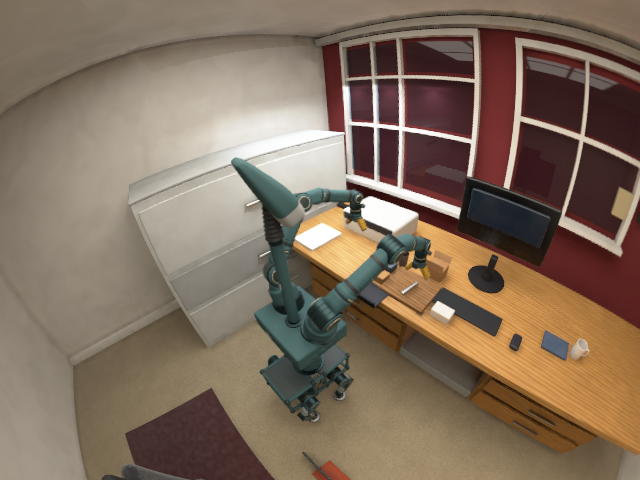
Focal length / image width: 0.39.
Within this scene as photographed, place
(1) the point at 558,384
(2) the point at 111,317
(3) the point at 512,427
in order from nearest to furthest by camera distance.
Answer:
(1) the point at 558,384
(3) the point at 512,427
(2) the point at 111,317

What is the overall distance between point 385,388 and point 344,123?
2.85 metres

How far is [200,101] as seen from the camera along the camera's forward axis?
6.265 feet

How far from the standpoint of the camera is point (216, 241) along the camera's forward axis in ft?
5.67

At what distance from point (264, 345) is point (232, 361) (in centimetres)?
33.0

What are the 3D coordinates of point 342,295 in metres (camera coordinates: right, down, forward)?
(0.083, 0.205, 0.899)

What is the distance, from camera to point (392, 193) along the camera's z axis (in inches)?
99.01

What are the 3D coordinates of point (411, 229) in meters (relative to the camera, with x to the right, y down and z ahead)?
(0.716, -0.082, 1.846)

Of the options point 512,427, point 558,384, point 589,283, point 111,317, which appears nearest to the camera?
point 558,384

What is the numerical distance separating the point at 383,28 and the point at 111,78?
250.3 cm

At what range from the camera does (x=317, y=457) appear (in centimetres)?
120.7

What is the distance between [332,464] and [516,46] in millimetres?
3178

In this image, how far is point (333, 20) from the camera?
1.73m

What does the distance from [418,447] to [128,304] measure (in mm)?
3003

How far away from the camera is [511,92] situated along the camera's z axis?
1.29 m

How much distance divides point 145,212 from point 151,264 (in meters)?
1.18

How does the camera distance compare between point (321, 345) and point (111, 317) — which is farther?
point (111, 317)

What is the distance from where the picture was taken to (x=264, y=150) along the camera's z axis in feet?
5.80

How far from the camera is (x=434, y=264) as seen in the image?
55.26 inches

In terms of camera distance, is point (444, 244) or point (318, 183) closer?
point (444, 244)

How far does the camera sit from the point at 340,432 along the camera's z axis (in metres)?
1.36

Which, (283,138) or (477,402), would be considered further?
(283,138)

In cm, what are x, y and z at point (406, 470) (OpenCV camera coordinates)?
(56.5, 150.5, 104.4)
